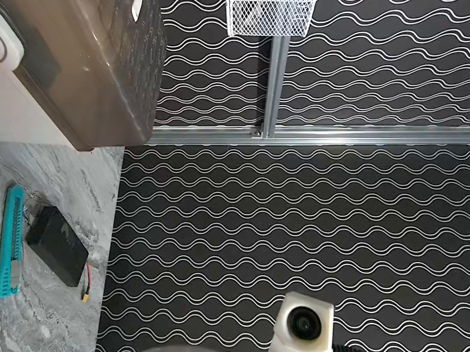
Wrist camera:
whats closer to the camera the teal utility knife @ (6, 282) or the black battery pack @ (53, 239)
the teal utility knife

